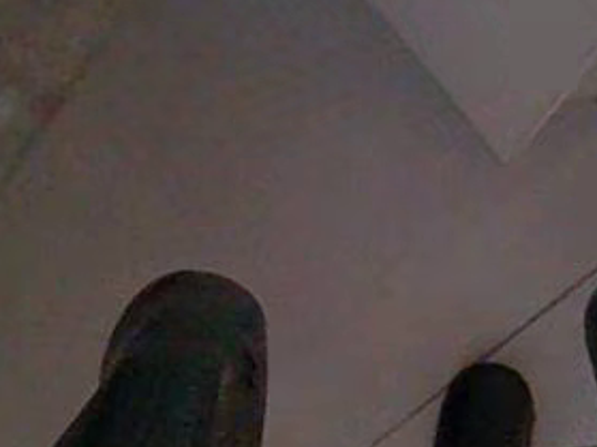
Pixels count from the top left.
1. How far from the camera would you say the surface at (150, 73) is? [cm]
68.2
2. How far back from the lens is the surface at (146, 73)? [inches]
26.9
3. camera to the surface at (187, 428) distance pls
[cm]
7.1
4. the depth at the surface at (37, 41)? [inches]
27.4
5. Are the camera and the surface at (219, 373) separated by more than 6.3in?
no
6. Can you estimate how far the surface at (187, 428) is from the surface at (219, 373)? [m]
0.009
